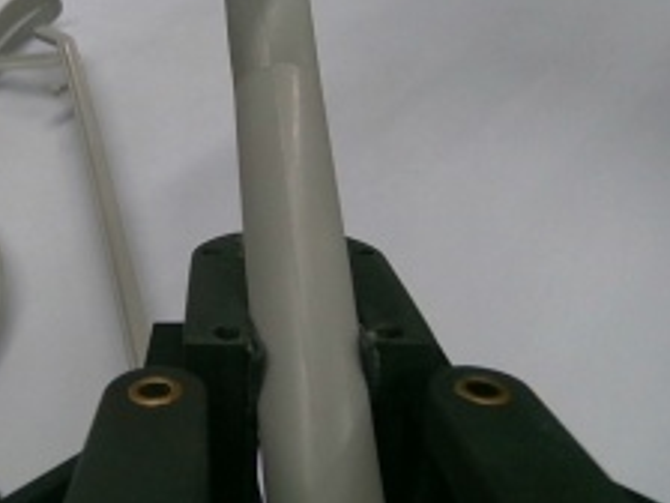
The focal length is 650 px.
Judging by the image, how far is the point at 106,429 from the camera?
0.208 feet

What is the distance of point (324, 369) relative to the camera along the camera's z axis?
0.272 ft

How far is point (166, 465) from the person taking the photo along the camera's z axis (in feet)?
0.195

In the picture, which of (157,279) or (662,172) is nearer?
(157,279)

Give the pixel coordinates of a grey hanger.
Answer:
(297, 342)

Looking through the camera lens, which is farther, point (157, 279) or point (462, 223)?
point (462, 223)

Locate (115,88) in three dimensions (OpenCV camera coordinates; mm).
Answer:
(-128, -96, 362)

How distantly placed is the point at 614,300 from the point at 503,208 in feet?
0.217

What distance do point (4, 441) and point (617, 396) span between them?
0.244 metres

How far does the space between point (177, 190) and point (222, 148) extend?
39 millimetres

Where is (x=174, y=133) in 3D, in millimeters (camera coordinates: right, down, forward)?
(-88, -65, 345)

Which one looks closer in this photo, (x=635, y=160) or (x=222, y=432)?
(x=222, y=432)

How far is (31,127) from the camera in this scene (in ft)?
1.090

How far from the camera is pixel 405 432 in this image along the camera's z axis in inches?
3.27

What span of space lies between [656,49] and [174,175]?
12.84 inches

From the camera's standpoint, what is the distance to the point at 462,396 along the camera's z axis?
0.246ft

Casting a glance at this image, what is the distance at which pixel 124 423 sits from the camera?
0.212ft

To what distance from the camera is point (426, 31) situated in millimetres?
440
